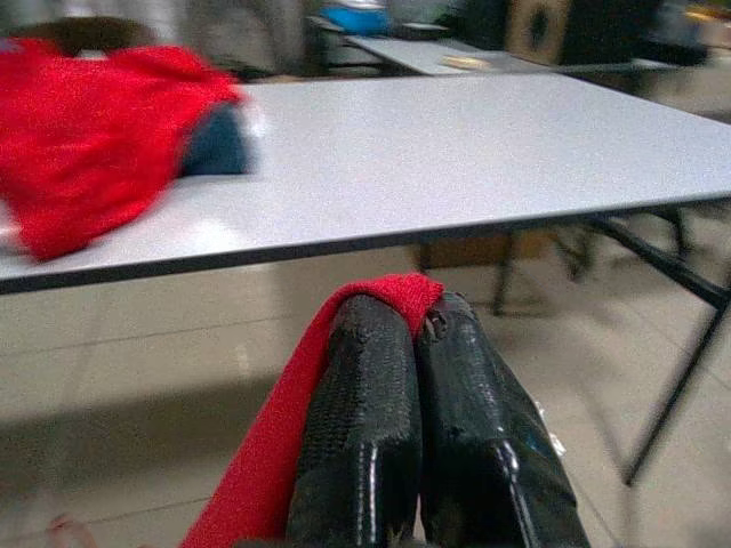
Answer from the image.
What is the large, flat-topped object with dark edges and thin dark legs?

A table

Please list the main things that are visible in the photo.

The photo shows a black gripper, pieces of cloth, tables with dark legs, and a tiled floor.

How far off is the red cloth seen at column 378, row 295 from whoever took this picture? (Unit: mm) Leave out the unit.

83

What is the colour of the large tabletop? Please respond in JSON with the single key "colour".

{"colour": "white"}

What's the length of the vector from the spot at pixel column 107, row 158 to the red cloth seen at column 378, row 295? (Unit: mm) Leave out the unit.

440

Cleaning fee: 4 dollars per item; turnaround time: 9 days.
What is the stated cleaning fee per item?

The stated cleaning fee is 4 dollars per item.

